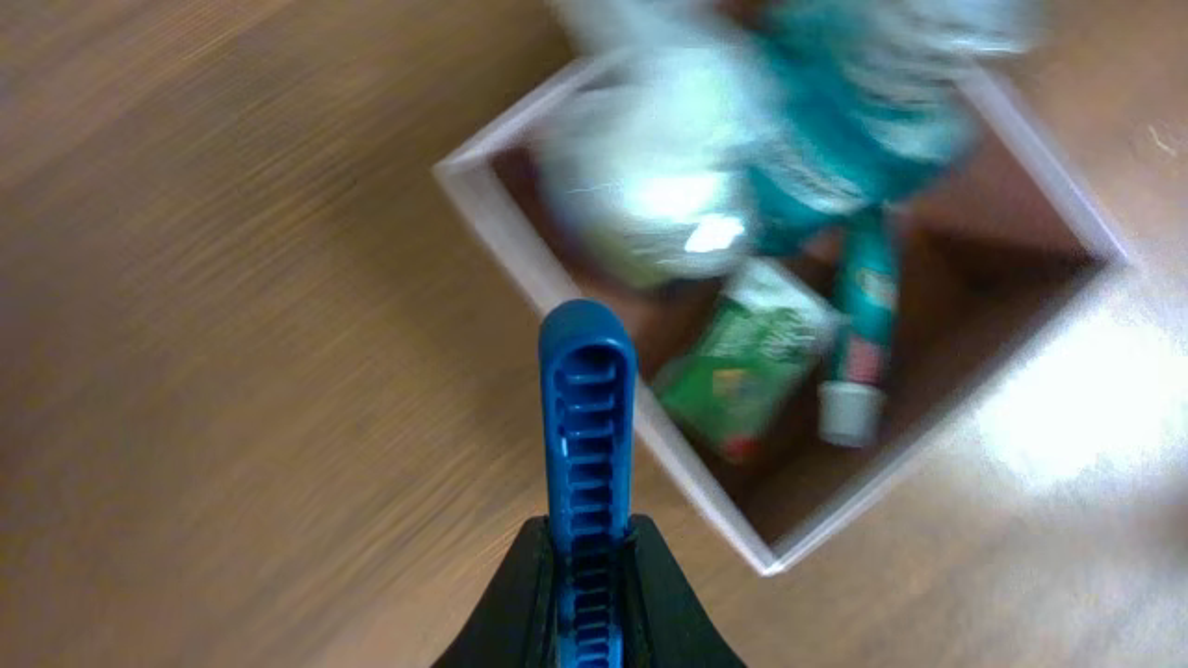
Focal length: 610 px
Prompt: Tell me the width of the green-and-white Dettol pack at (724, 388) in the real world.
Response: ~0.050 meters

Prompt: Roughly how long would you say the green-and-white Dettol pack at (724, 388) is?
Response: ~0.088 meters

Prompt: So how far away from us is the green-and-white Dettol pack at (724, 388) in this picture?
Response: ~0.283 meters

